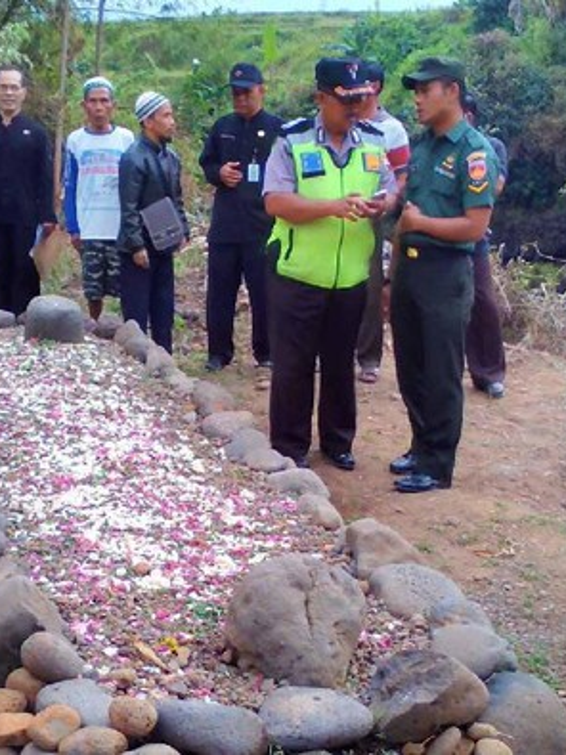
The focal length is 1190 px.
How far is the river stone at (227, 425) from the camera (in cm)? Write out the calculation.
Edges: (204, 434), (250, 413)
Physical size ≈ 22.2 cm
Size in pixels = √((250 − 204)² + (434 − 413)²) = 51 px
Distance from the camera = focal length × physical size / size in pixels = 1190 × 22.2 / 51 = 518.0 cm
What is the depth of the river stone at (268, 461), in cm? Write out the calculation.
Edges: (241, 461), (292, 461)
Physical size ≈ 20.8 cm
Size in pixels = 292 − 241 = 51 px
Distance from the camera = focal length × physical size / size in pixels = 1190 × 20.8 / 51 = 485.3 cm
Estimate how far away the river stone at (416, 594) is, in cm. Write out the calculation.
Edges: (371, 591), (460, 588)
Physical size ≈ 28.0 cm
Size in pixels = √((460 − 371)² + (591 − 588)²) = 89 px
Distance from the camera = focal length × physical size / size in pixels = 1190 × 28.0 / 89 = 374.4 cm
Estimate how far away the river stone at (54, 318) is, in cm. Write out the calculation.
Edges: (21, 317), (86, 317)
Physical size ≈ 34.7 cm
Size in pixels = 86 − 21 = 65 px
Distance from the camera = focal length × physical size / size in pixels = 1190 × 34.7 / 65 = 635.3 cm
